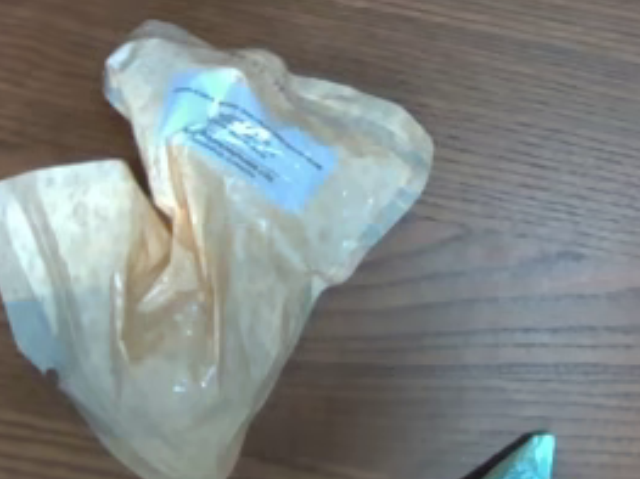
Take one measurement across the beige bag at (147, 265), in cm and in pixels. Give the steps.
True size ≈ 16.1 cm
Edge pixels: (63, 389), (284, 66)
Apparent size = √((284 - 63)² + (389 - 66)²) = 391 px
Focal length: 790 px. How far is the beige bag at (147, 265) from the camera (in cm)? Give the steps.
Depth = focal length · true size / apparent size = 790 · 16.1 / 391 = 32.5 cm
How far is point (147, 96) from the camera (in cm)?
30.4
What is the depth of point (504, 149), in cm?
36.9
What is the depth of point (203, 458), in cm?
34.4
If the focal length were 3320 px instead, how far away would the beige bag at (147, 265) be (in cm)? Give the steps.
Depth = focal length · true size / apparent size = 3320 · 16.1 / 391 = 136.7 cm
